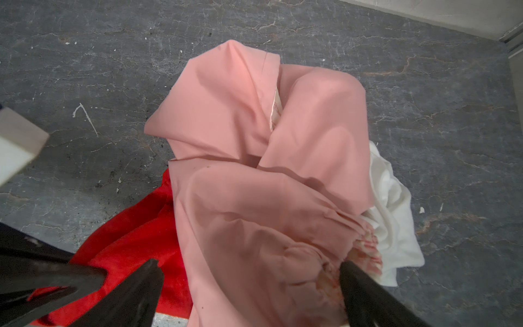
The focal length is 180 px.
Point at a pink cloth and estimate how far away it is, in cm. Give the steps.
Position in the image: (273, 193)
Endpoints: (173, 194), (368, 175)
Span in the image = sqrt((368 - 173)^2 + (194 - 175)^2) = 196 px
True span: about 16.7 cm
Distance = focal length * true span / span in the image = 180 * 16.7 / 196 = 15.3 cm
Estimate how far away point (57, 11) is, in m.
0.352
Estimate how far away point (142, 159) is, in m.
0.283
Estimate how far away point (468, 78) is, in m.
0.354
